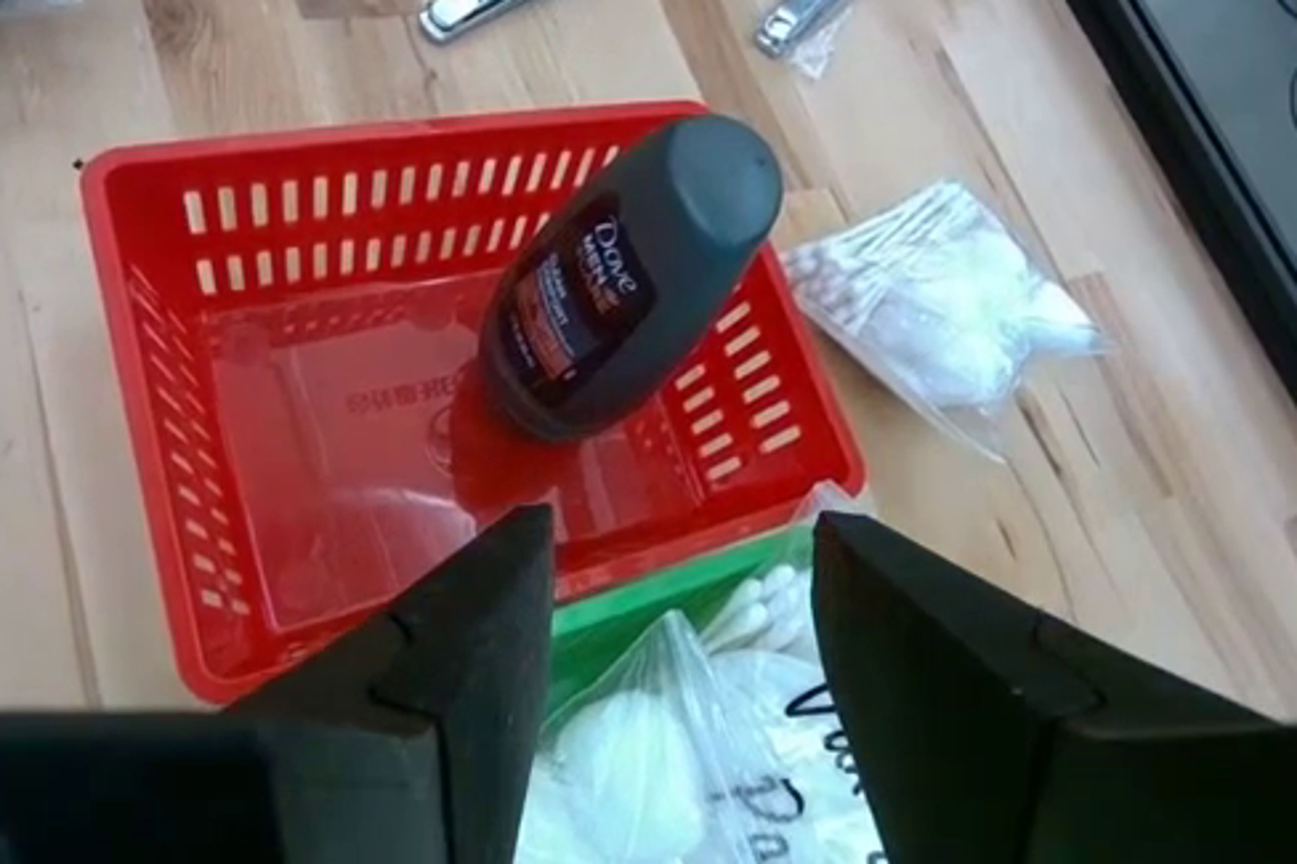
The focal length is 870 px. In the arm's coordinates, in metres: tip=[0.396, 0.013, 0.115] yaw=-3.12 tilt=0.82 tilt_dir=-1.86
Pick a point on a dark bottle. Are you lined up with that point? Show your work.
Dark bottle: pixel (617, 280)
Going straight down, the gripper lands at: (485, 650)
Offset right in the image ≈ 0.005 m
Offset up in the image ≈ 0.060 m
Image right, in the arm's axes = (cos(yaw), sin(yaw)) = (cos(-3.12), sin(-3.12)) = (-1.000, -0.022)
Image up, in the arm's axes = (-sin(yaw), cos(yaw)) = (0.022, -1.000)
Move = offset right × image right + offset up × image up = 0.005 × (-1.000, -0.022) + 0.060 × (0.022, -1.000) = (-0.004, -0.060) m
Goal = tip + move = (0.396, 0.013) + (-0.004, -0.060) = (0.392, -0.047) m
Distance to move = √((-0.004)² + (-0.060)²) = 0.060 m
Lined up (within 0.02 m)? 0.060 ≥ 0.02, so no
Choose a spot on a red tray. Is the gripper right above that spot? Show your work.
Red tray: pixel (152, 386)
Going straight down, the gripper lands at: (485, 650)
Offset right in the image ≈ -0.078 m
Offset up in the image ≈ 0.040 m
Image right, in the arm's axes = (cos(yaw), sin(yaw)) = (cos(-3.12), sin(-3.12)) = (-1.000, -0.022)
Image up, in the arm's axes = (-sin(yaw), cos(yaw)) = (0.022, -1.000)
Move = offset right × image right + offset up × image up = -0.078 × (-1.000, -0.022) + 0.040 × (0.022, -1.000) = (0.079, -0.038) m
Goal = tip + move = (0.396, 0.013) + (0.079, -0.038) = (0.475, -0.025) m
Distance to move = √(0.079² + (-0.038)²) = 0.088 m
Lined up (within 0.02 m)? 0.088 ≥ 0.02, so no
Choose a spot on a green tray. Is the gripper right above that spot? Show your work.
Green tray: pixel (655, 612)
Going straight down, the gripper lands at: (485, 650)
Offset right in the image ≈ 0.026 m
Offset up in the image ≈ 0.002 m
Image right, in the arm's axes = (cos(yaw), sin(yaw)) = (cos(-3.12), sin(-3.12)) = (-1.000, -0.022)
Image up, in the arm's axes = (-sin(yaw), cos(yaw)) = (0.022, -1.000)
Move = offset right × image right + offset up × image up = 0.026 × (-1.000, -0.022) + 0.002 × (0.022, -1.000) = (-0.026, -0.003) m
Goal = tip + move = (0.396, 0.013) + (-0.026, -0.003) = (0.370, 0.010) m
Distance to move = √((-0.026)² + (-0.003)²) = 0.026 m
Lined up (within 0.02 m)? 0.026 ≥ 0.02, so no
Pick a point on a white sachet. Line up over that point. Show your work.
White sachet: pixel (944, 307)
Going straight down, the gripper lands at: (485, 650)
Offset right in the image ≈ 0.134 m
Offset up in the image ≈ 0.106 m
Image right, in the arm's axes = (cos(yaw), sin(yaw)) = (cos(-3.12), sin(-3.12)) = (-1.000, -0.022)
Image up, in the arm's axes = (-sin(yaw), cos(yaw)) = (0.022, -1.000)
Move = offset right × image right + offset up × image up = 0.134 × (-1.000, -0.022) + 0.106 × (0.022, -1.000) = (-0.132, -0.109) m
Goal = tip + move = (0.396, 0.013) + (-0.132, -0.109) = (0.264, -0.096) m
Distance to move = √((-0.132)² + (-0.109)²) = 0.171 m
Lined up to begin with (within 0.02 m)? 0.171 ≥ 0.02, so no
